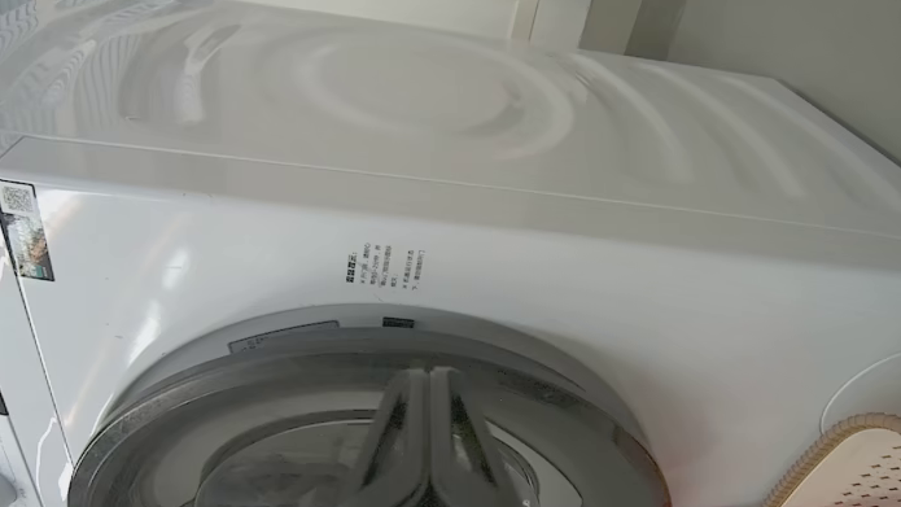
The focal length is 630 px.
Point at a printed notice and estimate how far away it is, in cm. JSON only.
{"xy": [384, 265], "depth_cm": 41.3}
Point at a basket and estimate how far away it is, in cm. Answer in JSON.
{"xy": [884, 472], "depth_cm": 49.1}
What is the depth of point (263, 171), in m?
0.41
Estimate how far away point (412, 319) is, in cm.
43.1
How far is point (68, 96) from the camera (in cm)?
46.2
